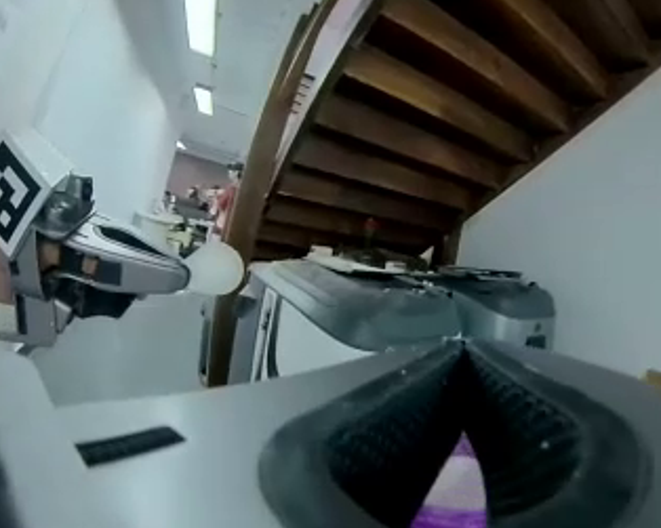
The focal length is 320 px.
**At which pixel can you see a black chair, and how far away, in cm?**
Not in the image

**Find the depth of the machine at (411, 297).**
82.1 centimeters

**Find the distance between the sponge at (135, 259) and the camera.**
Not in view

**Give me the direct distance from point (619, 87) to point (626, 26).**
36.9 centimeters

